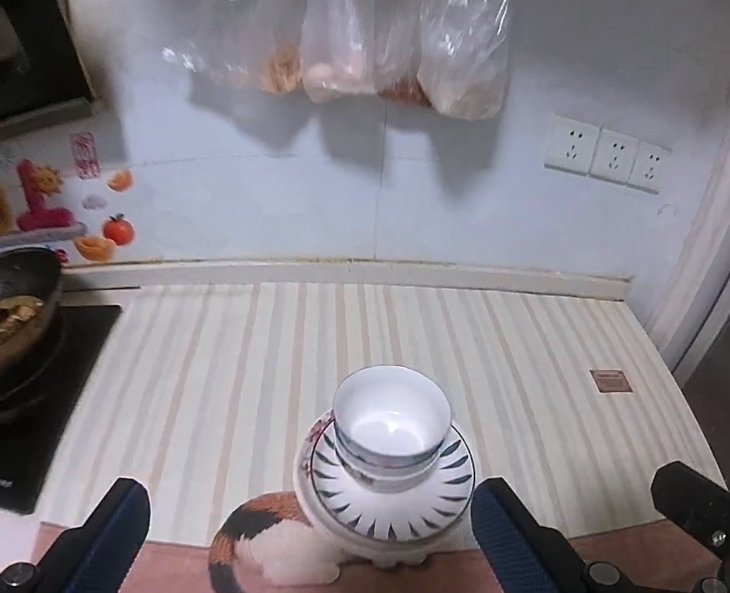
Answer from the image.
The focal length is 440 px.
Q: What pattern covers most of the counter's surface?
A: Pale vertical stripes
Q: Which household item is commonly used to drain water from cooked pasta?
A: A colander
Q: Tell me the distance from the camera to point <258, 213>. [cm]
A: 70.6 cm
Q: Of point <403, 110> and point <419, 321>, which has the smaller depth?
A: point <403, 110>
Q: I want to know how far point <21, 253> is from the camera. [cm]
A: 57.9 cm
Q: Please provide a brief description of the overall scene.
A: The photo shows a kitchen counter with bowls and plates stacked near its centre, between the dark jaws of a gripper. A pan containing food rests on a black cooktop to the left, and clear plastic bags hang above the counter. Electrical sockets are mounted on the pale wall to the right.
Q: Measured from the camera, is the stacked plates seen at <392, 507> farther than the worktop seen at <234, 374>? Reply YES or NO.
A: NO
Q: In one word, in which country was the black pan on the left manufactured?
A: Unknown
